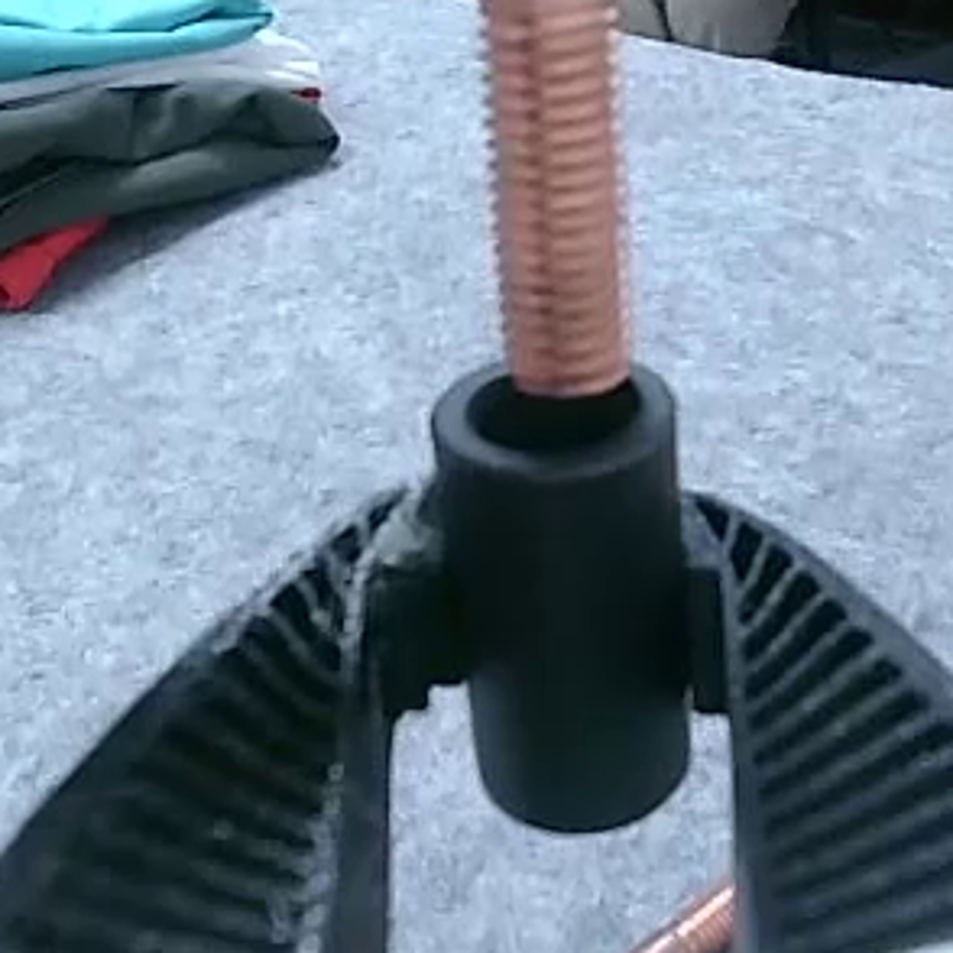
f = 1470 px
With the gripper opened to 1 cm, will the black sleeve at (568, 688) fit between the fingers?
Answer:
No.
